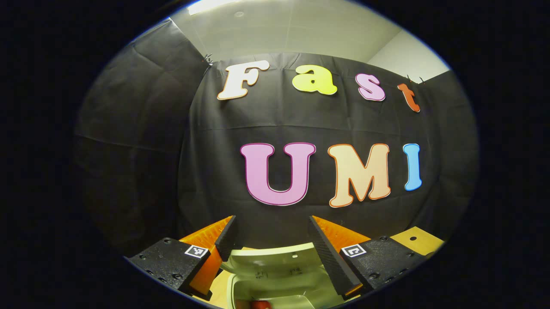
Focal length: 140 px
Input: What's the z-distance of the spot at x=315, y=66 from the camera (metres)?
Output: 0.585 m, roughly.
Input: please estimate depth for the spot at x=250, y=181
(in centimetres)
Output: 58.7 cm from the camera.
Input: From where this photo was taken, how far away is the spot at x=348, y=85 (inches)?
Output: Somewhere near 22.3 in.
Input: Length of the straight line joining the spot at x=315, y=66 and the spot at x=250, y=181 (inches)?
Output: Approximately 30.6 in.
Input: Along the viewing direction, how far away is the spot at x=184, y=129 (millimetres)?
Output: It's 593 mm away.
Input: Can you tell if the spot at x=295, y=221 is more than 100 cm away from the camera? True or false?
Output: false
